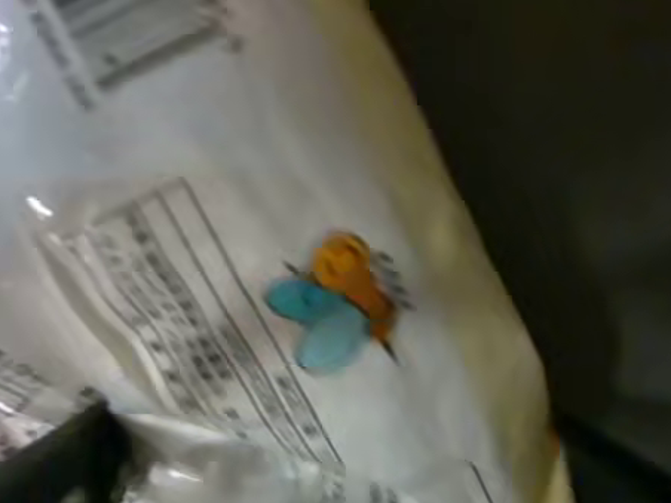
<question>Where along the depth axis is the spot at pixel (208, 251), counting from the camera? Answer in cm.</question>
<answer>6.5 cm</answer>
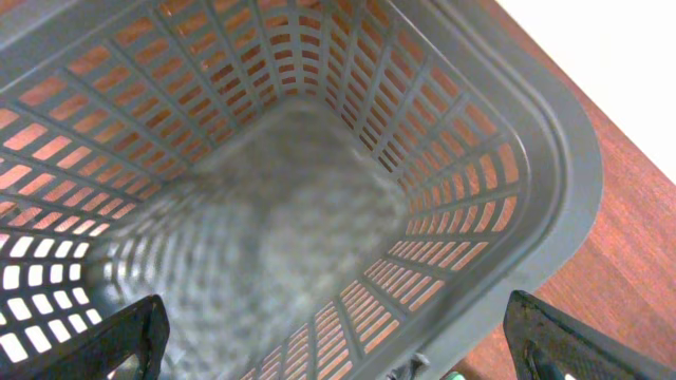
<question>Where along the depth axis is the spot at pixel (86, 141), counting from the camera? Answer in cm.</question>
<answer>28.0 cm</answer>
